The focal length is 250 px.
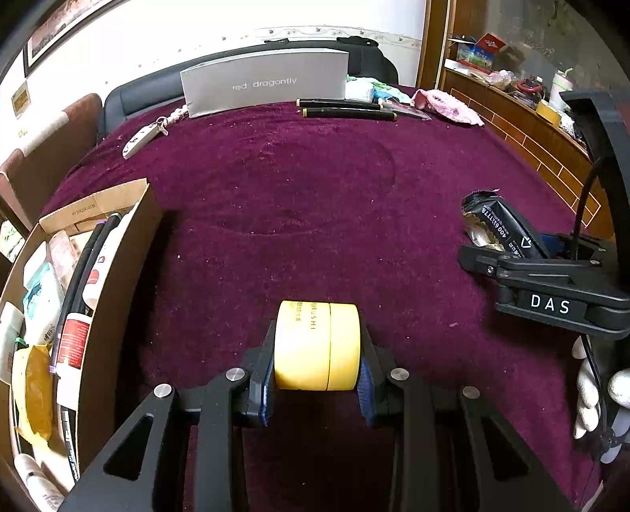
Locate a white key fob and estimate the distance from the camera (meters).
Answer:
(141, 137), 0.283 meters

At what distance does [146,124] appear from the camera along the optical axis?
1.170 ft

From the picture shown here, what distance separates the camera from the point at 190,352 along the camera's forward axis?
114mm

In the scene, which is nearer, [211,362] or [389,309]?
[211,362]

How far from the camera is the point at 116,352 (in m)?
0.101

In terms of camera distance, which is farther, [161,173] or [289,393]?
[161,173]

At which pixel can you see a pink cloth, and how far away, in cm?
(446, 109), 34.1 cm

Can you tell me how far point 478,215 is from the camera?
14.5cm

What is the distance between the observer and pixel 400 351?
0.386 feet

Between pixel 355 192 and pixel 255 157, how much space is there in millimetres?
116

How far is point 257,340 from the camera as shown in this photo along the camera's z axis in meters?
0.121

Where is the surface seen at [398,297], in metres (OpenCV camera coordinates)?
(0.050, 0.025, 0.138)

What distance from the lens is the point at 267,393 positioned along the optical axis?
68mm

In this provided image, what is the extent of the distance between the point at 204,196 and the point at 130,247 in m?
0.087

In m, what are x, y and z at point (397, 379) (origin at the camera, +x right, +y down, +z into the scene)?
(0.027, 0.041, 0.070)

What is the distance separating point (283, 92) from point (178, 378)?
421 mm

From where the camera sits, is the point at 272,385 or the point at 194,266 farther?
the point at 194,266

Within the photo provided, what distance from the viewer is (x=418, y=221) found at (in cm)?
18.1

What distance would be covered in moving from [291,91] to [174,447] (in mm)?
451

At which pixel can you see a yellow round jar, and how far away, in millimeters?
(316, 345), 88 millimeters
